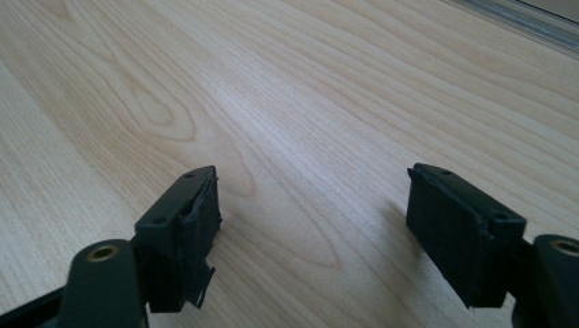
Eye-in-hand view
> Which of these two is further from the camera: point <454, 118>, point <74, 25>?
(A) point <454, 118>
(B) point <74, 25>
(B) point <74, 25>
> Tell me the distance between point <14, 202> and point <410, 22>.
(A) 212.1 centimeters
(B) 20.0 centimeters
(C) 96.5 centimeters
(D) 43.9 centimeters
(B) 20.0 centimeters
> Tell me: point <226, 304> or point <224, 41>, which is nearer the camera?
(A) point <226, 304>
(B) point <224, 41>
(A) point <226, 304>
> Guess how far point <410, 22> is from the lens.
(A) 25.7 centimeters
(B) 16.3 centimeters
(C) 40.6 centimeters
(D) 10.3 centimeters
(B) 16.3 centimeters
> Depth reading at point <14, 202>?
(A) 7.7 centimeters
(B) 5.4 centimeters
(C) 3.8 centimeters
(D) 11.0 centimeters
(D) 11.0 centimeters
